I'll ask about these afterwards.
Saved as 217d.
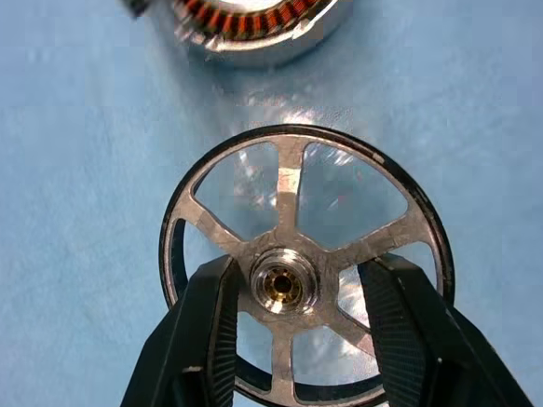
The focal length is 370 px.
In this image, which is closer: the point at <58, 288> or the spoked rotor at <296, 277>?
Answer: The spoked rotor at <296, 277>.
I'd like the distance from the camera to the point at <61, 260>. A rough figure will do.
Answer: About 192 millimeters.
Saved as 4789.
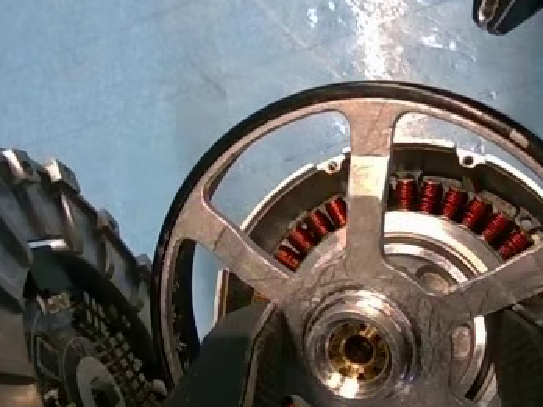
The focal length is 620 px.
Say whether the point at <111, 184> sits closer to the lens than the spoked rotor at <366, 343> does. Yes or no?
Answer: No.
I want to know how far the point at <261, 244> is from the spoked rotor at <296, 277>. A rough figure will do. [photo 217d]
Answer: About 13 millimeters.
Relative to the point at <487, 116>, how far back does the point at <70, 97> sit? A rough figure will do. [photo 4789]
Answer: About 140 millimeters.
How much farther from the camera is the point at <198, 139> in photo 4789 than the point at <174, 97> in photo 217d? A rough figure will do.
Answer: 30 millimeters.
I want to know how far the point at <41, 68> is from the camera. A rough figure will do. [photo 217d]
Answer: About 183 millimeters.
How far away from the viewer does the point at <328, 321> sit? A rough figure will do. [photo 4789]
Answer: About 94 millimeters.
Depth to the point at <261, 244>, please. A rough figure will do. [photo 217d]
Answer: About 98 millimeters.
